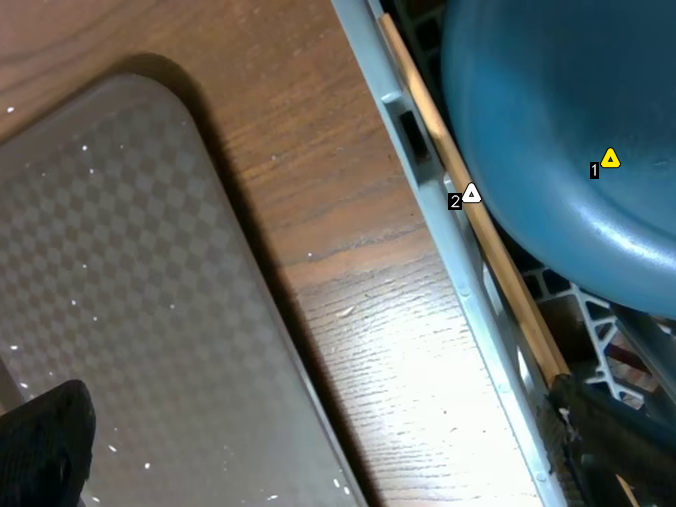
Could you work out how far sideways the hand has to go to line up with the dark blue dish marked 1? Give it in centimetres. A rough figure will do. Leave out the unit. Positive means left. -9
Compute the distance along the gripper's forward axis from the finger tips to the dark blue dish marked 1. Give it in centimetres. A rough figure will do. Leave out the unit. 6
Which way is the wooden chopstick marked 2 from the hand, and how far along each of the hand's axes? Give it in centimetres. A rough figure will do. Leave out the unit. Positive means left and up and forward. (-6, +2, +9)
